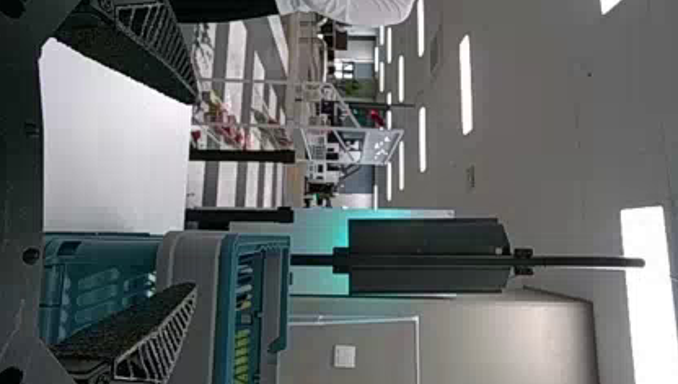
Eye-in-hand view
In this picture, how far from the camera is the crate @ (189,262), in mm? 278 millimetres.
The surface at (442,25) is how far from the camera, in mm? 5435 millimetres.
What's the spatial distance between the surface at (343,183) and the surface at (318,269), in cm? 392.2 centimetres.
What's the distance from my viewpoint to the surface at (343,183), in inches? 241.4 inches.
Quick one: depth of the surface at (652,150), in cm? 179.7 centimetres.
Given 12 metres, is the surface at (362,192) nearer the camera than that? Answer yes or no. Yes.
